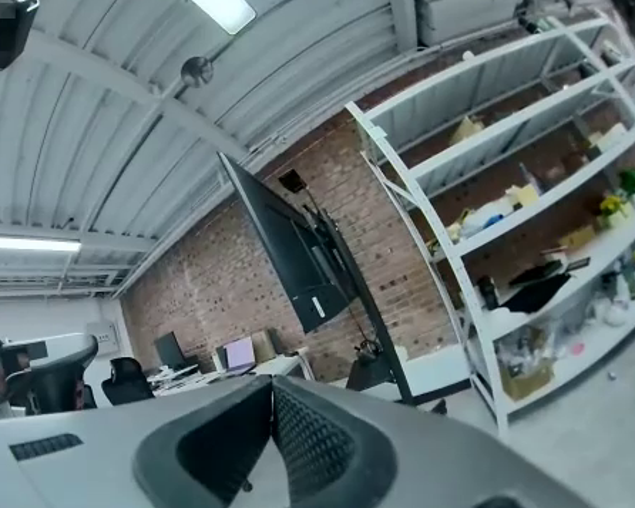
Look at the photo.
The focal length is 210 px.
Question: Given the screen at (291, 248) and the spot at pixel (178, 201), return the one farther from the camera.
Answer: the spot at pixel (178, 201)

Question: Is the spot at pixel (249, 121) more remote from the camera than the spot at pixel (222, 90)?
Answer: yep

Question: Estimate the true distance between the spot at pixel (249, 121) and the spot at pixel (222, 90).
Answer: ~0.46 meters

